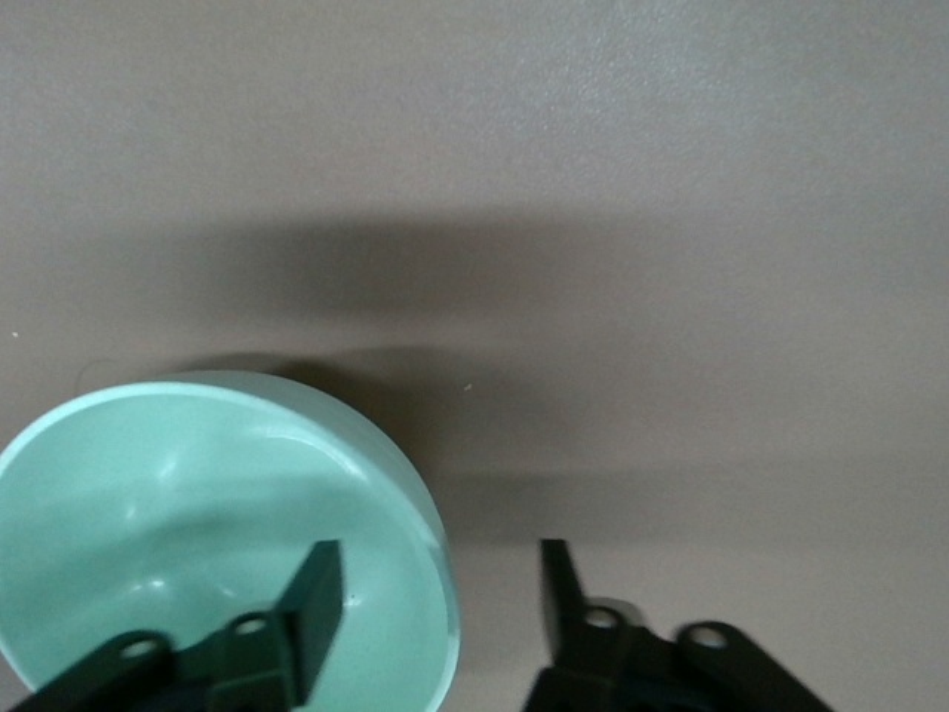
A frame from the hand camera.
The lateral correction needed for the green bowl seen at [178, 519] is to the left.
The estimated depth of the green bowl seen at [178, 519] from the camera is eight inches.
